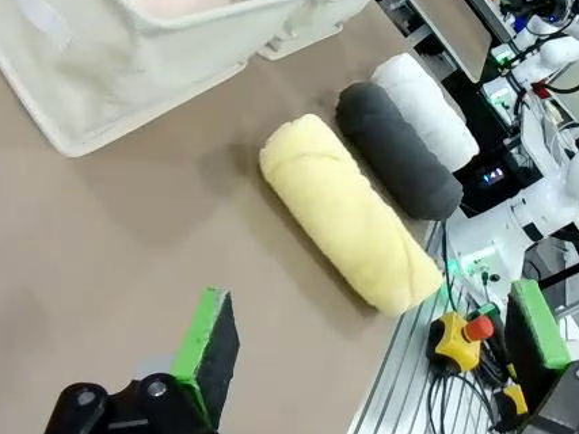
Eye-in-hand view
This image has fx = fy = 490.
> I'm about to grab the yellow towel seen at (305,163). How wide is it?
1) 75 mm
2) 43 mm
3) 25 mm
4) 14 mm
1
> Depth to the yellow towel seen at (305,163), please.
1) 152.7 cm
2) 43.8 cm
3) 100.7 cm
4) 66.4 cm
2
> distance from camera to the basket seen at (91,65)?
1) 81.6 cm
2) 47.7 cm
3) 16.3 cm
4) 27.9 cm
4
